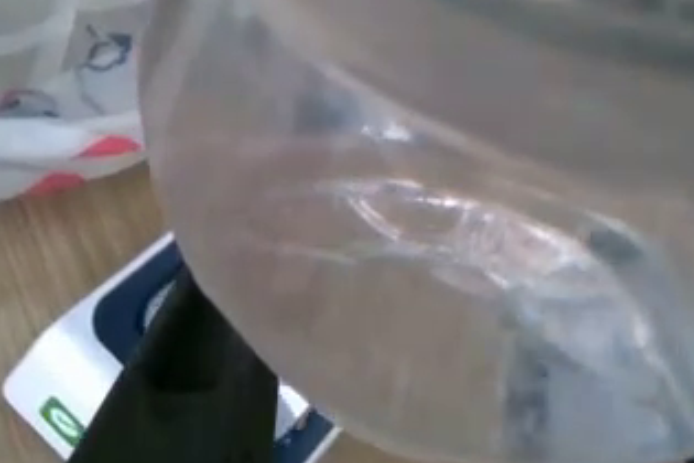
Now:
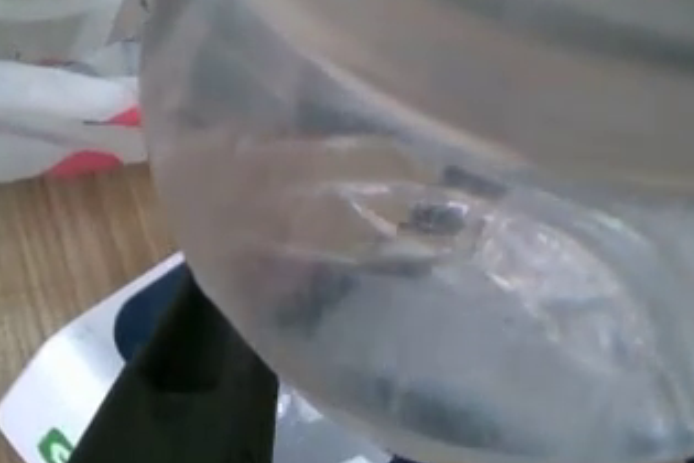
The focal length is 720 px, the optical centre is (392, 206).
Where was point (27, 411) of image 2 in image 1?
[29, 386]
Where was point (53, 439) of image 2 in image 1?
[52, 405]
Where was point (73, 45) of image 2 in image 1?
[31, 75]
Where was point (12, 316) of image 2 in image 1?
[5, 311]
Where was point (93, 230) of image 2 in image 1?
[64, 235]
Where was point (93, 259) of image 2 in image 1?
[66, 259]
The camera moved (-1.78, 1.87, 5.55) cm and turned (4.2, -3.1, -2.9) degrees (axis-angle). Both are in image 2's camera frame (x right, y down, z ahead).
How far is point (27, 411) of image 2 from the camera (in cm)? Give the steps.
Match in image 1: (29, 386)
Lens distortion: small
Corrected for the turn = (29, 386) rotated by (-4.2, 3.1, 2.9) degrees = (60, 420)
Parallax in x = 60 - 27 = 33 px
Pixels from centre = 60 - 392 = -332 px
Depth = (focal length * move right - pixels from centre * move ahead) / parallax = (720 * (-1.78) - (-332) * 5.55) / 33 = (-1281.6 - (-1842.6)) / 33 = 561 / 33 = 17.0 cm
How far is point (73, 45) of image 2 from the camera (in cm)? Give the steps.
Match in image 1: (31, 75)
Lens distortion: small
Corrected for the turn = (31, 75) rotated by (-4.2, 3.1, 2.9) degrees = (88, 115)
Parallax in y = 115 - 45 = 70 px
Pixels from centre = 115 - 206 = -91 px
Depth = (focal length * move down - pixels from centre * move ahead) / parallax = (720 * 1.87 - (-91) * 5.55) / 70 = (1346.4 - (-505.05)) / 70 = 1851.45 / 70 = 26.4 cm
